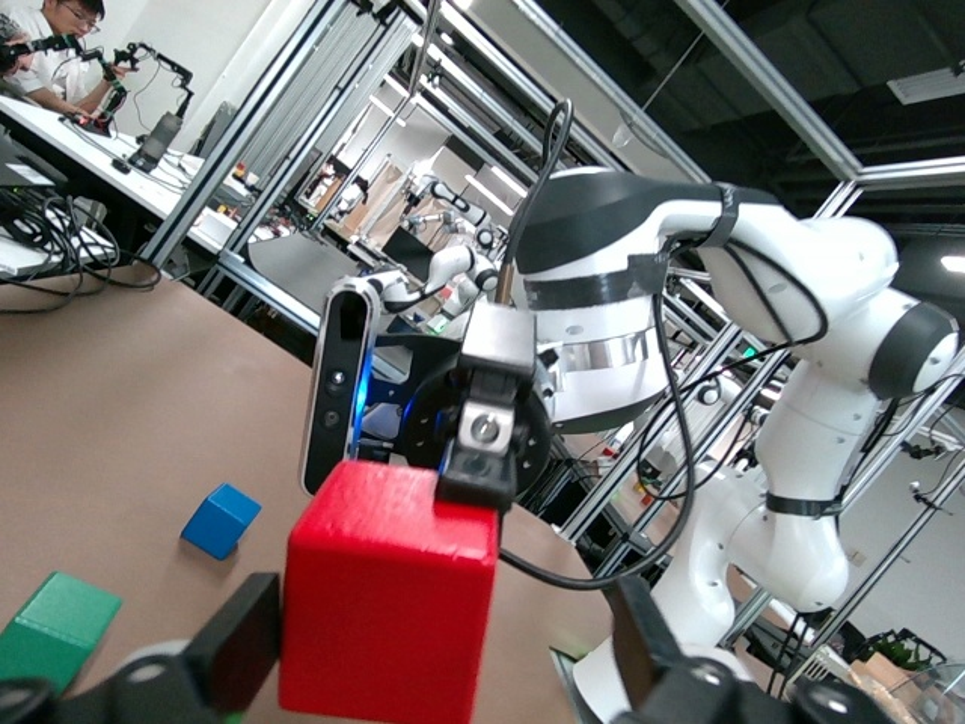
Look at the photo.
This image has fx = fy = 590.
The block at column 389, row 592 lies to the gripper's left.
